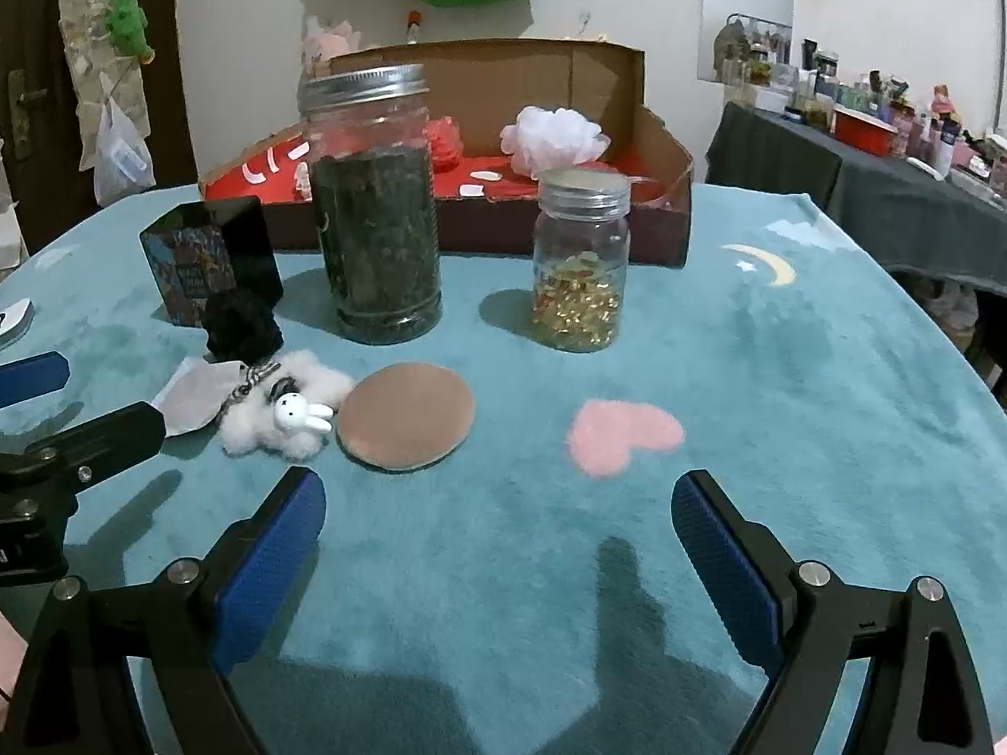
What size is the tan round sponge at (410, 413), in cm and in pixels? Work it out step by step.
Real span ≈ 5.4 cm
Edges: (341, 445), (469, 388)
Span in the image = √((469 - 341)² + (445 - 388)²) = 140 px
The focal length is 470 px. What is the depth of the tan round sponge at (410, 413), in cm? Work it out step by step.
Depth = focal length · real span / span in the image = 470 · 5.4 / 140 = 18.1 cm
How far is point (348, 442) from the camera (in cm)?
16.4
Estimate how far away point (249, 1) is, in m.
1.071
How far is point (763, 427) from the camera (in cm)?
17.0
